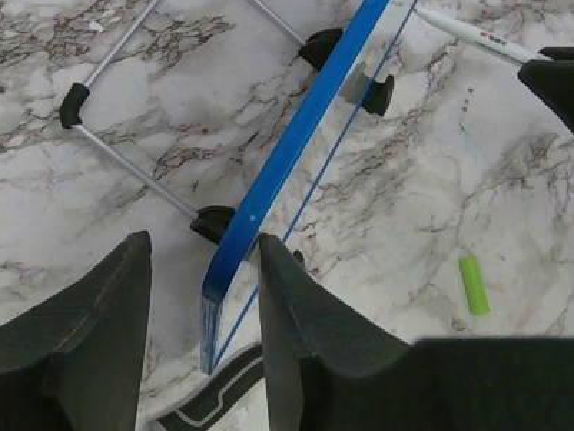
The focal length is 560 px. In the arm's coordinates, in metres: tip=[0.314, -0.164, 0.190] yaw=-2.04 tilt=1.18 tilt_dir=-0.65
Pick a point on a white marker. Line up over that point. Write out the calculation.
White marker: pixel (480, 39)
Spot straight below the gripper: (204, 247)
Error right in the image: about 0.180 m
Error up in the image: about 0.131 m
Image right, in the arm's axes = (cos(yaw), sin(yaw)) = (cos(-2.04), sin(-2.04)) = (-0.452, -0.892)
Image up, in the arm's axes = (-sin(yaw), cos(yaw)) = (0.892, -0.452)
Move = error right * image right + error up * image up = 0.180 * (-0.452, -0.892) + 0.131 * (0.892, -0.452) = (0.035, -0.220) m
Goal = tip + move = (0.314, -0.164) + (0.035, -0.220) = (0.349, -0.384) m
Length of the move = sqrt(0.035^2 + (-0.220)^2) = 0.223 m
Lined up before moving (within 0.02 m)? 0.223 >= 0.02, so no
